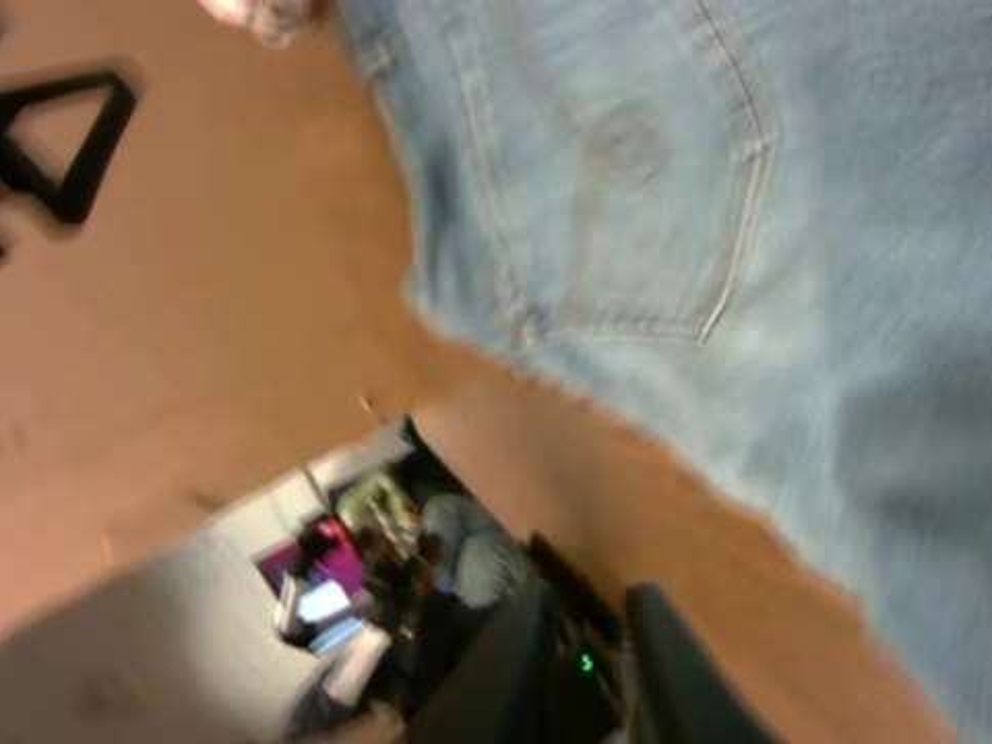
how far sideways is the pocket located at [637, 73] from the tool tip
Report lengths in millimeters.
Answer:
right 13
How much reach is still needed along the approach axis to get level with the denim located at [848, 228], in millimeters? Just the number.
Answer:
83
The denim located at [848, 228] is the target. How far do I shift sideways and vertically to align, in millimeters?
Answer:
right 60, up 36
Vertically, in the tool's frame, how far is it from the tool tip's line to the pocket located at [637, 73], in millimeters?
Answer:
up 69
